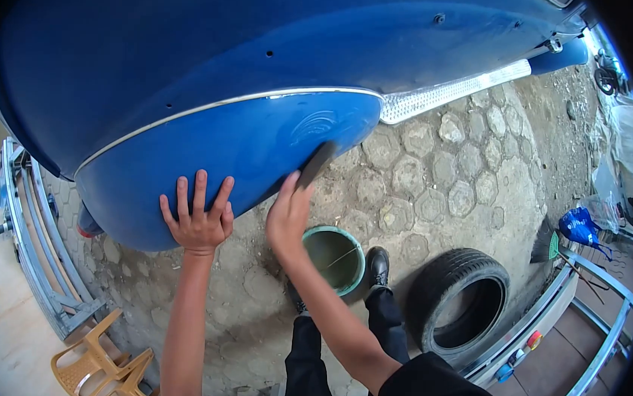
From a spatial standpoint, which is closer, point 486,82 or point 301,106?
point 301,106

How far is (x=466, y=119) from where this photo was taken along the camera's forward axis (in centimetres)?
99.2

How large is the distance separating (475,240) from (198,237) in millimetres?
1342

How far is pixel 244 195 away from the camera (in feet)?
1.107

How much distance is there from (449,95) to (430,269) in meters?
0.820

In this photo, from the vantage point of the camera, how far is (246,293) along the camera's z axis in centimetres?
109.8

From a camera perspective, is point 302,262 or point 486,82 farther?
point 486,82

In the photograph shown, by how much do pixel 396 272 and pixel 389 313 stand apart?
1.009ft

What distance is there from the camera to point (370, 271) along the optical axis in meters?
1.046

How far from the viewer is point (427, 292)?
3.082 ft

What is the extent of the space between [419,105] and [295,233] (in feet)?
2.433

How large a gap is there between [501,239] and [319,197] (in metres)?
1.164

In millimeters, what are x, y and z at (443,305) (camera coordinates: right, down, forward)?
(583, 463, 844)

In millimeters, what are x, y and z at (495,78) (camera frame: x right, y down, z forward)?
(895, -612, 769)

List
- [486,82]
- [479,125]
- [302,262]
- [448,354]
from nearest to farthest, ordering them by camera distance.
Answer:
[302,262] < [486,82] < [448,354] < [479,125]

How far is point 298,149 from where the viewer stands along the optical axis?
1.085ft

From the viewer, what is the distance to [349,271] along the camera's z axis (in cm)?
100.9

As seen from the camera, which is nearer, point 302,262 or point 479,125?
point 302,262

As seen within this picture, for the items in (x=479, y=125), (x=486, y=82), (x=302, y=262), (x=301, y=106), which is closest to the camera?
(x=301, y=106)

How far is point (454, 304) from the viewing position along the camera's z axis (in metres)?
1.151

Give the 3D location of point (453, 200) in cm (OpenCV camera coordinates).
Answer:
(71.8, 0.0, 105.4)

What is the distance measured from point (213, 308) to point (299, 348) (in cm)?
64.8

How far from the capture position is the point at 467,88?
0.783 metres
